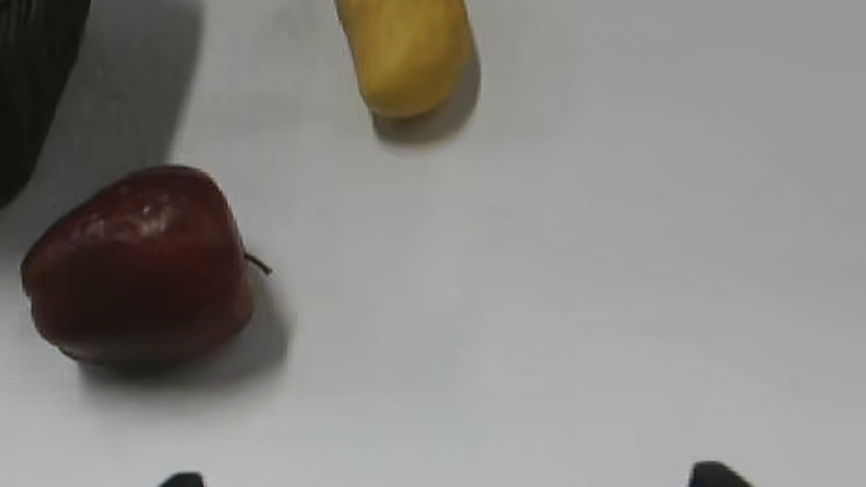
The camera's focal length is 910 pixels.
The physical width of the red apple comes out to 7.8 centimeters.
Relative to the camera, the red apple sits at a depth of 30.8 centimeters.
